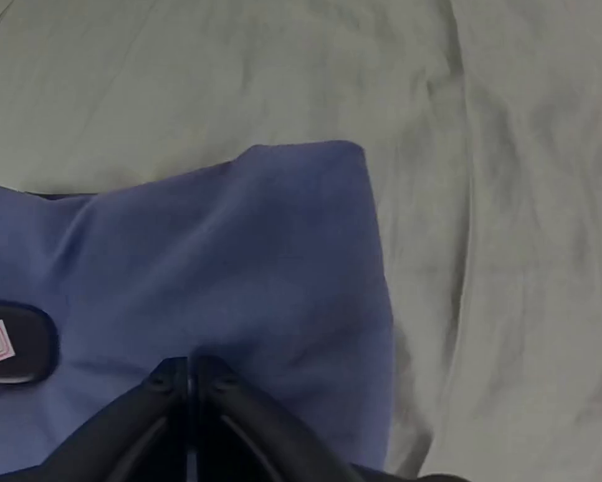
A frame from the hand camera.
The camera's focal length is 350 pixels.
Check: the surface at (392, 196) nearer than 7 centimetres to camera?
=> no
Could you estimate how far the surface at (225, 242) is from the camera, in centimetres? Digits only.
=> 13.5
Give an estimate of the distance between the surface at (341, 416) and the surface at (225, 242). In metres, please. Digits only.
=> 0.079
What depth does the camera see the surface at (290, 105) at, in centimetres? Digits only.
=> 17.7
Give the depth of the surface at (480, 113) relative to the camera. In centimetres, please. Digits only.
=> 16.8
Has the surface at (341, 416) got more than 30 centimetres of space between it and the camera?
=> no
